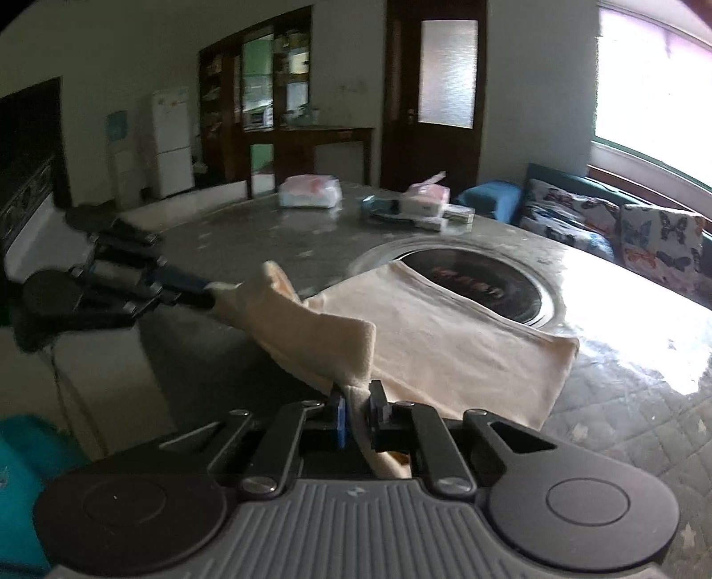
In the depth comparison of the surface at (317, 284) and the surface at (505, 195), the closer one is the surface at (317, 284).
In the depth comparison of the surface at (580, 307) and the surface at (216, 131), the closer one is the surface at (580, 307).
In the depth comparison of the surface at (406, 241) and the surface at (499, 95), the closer one is the surface at (406, 241).
